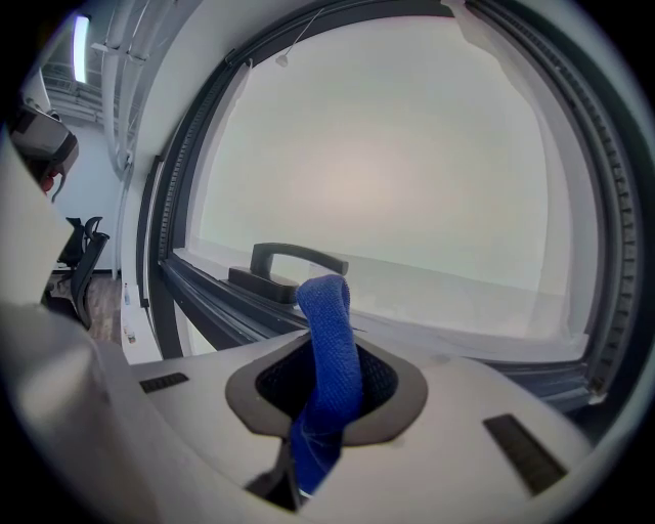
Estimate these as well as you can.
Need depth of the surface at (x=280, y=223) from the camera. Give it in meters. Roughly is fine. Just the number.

0.20

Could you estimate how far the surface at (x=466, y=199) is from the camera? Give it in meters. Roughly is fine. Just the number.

0.11

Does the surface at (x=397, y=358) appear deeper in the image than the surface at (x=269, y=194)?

No.

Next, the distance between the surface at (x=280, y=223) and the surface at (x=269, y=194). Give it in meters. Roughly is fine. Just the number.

0.06

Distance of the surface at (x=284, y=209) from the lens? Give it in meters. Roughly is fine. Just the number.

0.20

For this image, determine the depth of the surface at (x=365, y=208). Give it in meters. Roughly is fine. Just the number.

0.16

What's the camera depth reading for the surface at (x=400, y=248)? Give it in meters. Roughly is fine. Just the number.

0.14

